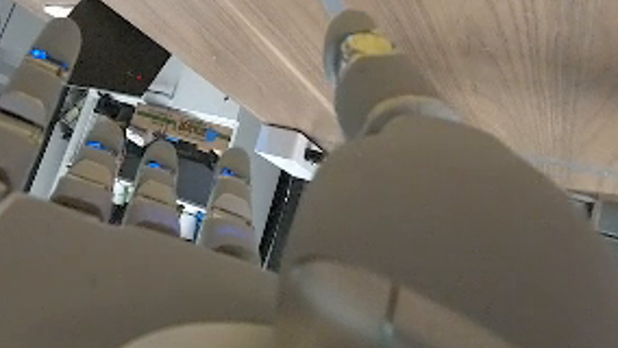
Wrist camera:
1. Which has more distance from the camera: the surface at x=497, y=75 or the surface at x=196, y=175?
the surface at x=196, y=175
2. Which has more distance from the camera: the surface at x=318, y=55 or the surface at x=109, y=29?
the surface at x=109, y=29
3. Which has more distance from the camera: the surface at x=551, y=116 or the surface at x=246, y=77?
the surface at x=246, y=77
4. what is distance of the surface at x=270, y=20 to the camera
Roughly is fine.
40 cm
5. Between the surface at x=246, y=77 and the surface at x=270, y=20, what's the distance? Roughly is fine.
18 cm
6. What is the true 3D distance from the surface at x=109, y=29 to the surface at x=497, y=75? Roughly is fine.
60 cm
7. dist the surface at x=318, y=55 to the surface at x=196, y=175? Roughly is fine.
168 cm
